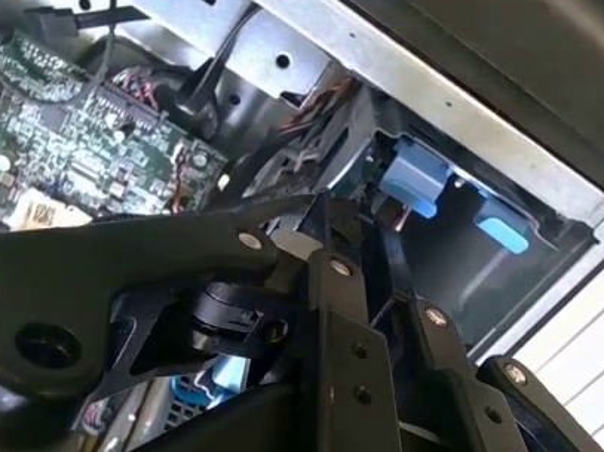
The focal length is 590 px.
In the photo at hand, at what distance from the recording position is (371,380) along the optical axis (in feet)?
0.277

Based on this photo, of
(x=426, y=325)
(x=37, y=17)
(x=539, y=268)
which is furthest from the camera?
(x=37, y=17)

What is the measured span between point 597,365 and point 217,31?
33.3 cm

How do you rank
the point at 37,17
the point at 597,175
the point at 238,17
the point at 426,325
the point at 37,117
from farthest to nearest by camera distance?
the point at 37,117
the point at 37,17
the point at 238,17
the point at 597,175
the point at 426,325

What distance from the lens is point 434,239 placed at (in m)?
0.250

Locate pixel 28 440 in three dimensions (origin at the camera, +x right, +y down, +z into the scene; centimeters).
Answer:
(-3.0, 2.4, 6.5)

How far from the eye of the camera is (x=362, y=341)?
0.093 meters

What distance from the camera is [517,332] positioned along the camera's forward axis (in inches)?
6.85

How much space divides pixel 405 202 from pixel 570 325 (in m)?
0.265

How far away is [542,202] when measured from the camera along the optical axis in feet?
0.538

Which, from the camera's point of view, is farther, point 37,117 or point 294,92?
point 37,117

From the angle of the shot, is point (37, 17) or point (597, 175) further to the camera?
point (37, 17)

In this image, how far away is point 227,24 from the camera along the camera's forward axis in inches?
7.98

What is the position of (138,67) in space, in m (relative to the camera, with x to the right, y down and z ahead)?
(-0.077, -0.075, 0.288)

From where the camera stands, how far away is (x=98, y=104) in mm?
299

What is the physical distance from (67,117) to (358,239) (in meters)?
0.219

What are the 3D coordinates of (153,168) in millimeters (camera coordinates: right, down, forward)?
(-77, -30, 314)

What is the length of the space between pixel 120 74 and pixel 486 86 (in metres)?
0.202

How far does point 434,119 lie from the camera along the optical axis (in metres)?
0.143

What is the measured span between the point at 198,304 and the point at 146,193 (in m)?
0.229

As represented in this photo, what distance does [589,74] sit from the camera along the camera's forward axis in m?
0.136

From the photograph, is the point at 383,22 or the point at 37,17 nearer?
the point at 383,22

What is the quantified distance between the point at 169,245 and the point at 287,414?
34 mm
